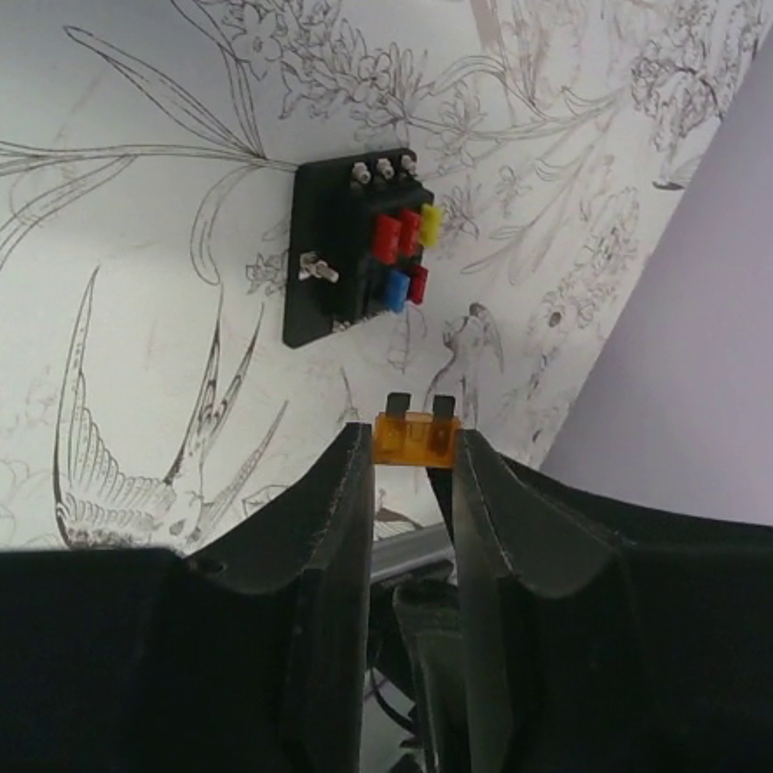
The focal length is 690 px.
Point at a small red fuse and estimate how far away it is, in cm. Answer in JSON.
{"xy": [388, 227], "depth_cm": 28.6}
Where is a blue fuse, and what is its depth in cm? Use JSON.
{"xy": [395, 294], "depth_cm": 31.6}
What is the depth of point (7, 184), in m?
0.19
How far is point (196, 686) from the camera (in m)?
0.04
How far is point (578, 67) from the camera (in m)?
0.41
